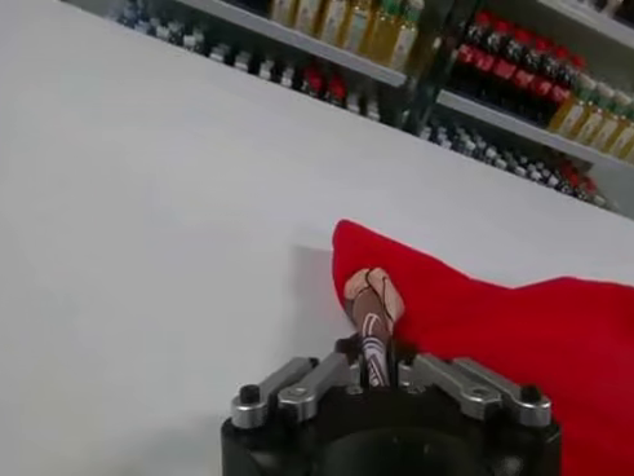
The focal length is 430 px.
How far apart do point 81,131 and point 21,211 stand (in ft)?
0.336

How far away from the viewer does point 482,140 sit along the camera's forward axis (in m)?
1.488

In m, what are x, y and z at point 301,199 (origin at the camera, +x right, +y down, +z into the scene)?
(-0.012, -0.032, 0.364)

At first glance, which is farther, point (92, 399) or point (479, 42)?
point (479, 42)

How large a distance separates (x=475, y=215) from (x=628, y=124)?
129.0 centimetres

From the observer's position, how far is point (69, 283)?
22.8cm

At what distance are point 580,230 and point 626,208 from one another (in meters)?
1.294

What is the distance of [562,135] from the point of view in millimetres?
1372

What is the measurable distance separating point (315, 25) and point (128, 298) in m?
1.192

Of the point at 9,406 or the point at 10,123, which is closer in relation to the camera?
the point at 9,406

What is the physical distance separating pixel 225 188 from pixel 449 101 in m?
1.138

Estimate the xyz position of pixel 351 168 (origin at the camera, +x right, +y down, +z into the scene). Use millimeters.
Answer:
(36, -71, 437)

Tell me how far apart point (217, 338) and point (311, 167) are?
0.223 meters

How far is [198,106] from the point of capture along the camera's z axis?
0.432 meters

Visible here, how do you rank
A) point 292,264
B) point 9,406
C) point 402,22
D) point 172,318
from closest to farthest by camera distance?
point 9,406 → point 172,318 → point 292,264 → point 402,22

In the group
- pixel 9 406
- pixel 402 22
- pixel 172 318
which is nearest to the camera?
pixel 9 406

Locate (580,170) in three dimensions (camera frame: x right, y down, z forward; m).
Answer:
(1.080, -0.278, 1.661)

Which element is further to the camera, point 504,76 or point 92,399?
point 504,76

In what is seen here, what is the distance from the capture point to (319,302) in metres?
0.276

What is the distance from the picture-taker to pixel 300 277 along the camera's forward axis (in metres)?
0.289

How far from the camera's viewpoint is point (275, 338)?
24.3cm

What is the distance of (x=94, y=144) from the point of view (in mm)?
328

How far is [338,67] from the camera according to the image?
56.90 inches
